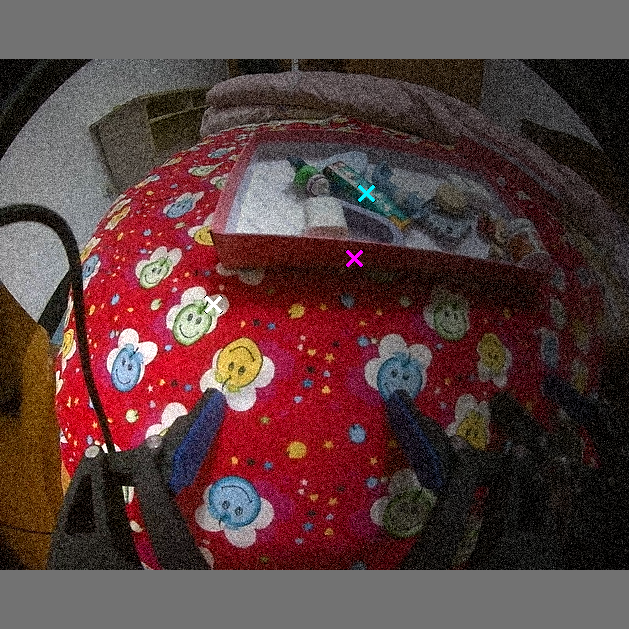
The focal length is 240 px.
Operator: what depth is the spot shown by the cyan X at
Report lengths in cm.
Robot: 15.3 cm.
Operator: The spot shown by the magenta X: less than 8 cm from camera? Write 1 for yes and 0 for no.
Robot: 0
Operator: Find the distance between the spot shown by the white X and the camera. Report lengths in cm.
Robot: 13.7 cm.
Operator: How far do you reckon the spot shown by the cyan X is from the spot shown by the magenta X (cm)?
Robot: 6.6 cm.
